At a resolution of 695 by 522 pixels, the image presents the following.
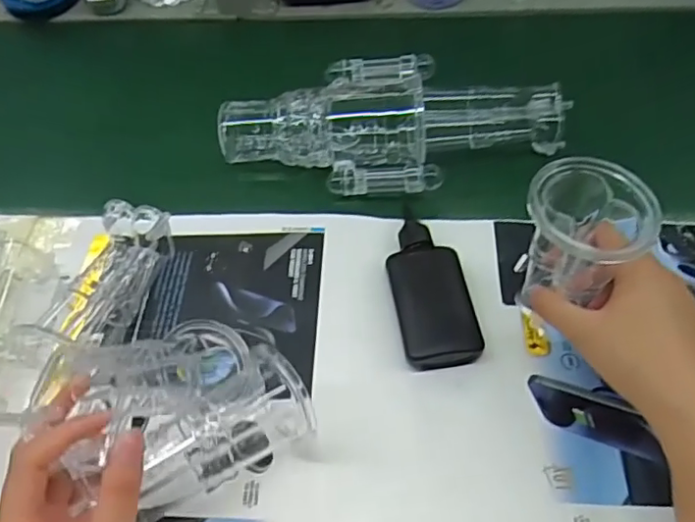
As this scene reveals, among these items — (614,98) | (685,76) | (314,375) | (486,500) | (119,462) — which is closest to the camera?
(119,462)

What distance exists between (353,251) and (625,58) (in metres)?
1.256

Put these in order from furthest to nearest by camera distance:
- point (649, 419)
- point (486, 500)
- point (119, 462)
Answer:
point (486, 500) > point (649, 419) > point (119, 462)

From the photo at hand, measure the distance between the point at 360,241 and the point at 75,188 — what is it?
0.409 m

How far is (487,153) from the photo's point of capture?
550mm

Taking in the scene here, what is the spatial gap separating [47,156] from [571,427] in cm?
64.8

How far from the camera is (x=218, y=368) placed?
0.399 m

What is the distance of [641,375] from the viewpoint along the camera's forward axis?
1.063 ft

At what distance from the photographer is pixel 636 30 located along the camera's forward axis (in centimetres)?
136.8

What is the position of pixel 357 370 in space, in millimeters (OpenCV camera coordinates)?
(7, 78, 419)

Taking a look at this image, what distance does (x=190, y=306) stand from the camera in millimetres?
451

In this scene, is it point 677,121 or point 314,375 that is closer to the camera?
point 314,375

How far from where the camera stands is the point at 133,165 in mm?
740

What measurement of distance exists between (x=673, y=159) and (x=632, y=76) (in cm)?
23.9

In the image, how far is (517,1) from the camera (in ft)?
2.204

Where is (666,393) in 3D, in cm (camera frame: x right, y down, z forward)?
(17.0, 7.1, 31.3)

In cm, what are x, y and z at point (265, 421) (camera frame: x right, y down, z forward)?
(-5.5, 10.8, 39.4)

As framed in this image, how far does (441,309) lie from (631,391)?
5.53 inches

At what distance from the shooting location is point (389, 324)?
0.434m

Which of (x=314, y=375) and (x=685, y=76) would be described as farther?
(x=685, y=76)

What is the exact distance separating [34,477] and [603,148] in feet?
5.281

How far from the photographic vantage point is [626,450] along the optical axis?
378 millimetres

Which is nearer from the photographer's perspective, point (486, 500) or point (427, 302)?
point (486, 500)
